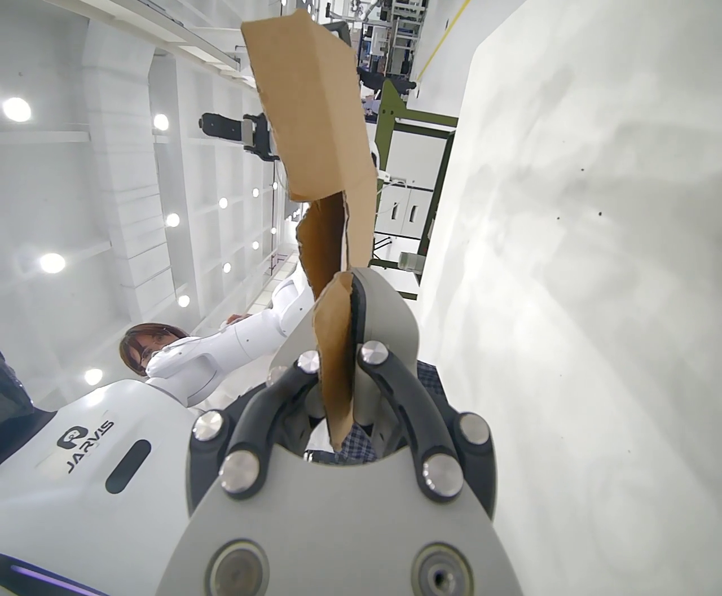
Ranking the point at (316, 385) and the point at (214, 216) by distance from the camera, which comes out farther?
the point at (214, 216)

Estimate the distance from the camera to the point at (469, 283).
0.43 m

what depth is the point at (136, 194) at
3.55 m

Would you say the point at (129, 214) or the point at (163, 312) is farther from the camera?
the point at (163, 312)

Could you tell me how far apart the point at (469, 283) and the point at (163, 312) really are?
5.11 m

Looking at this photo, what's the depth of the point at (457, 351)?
0.44 m

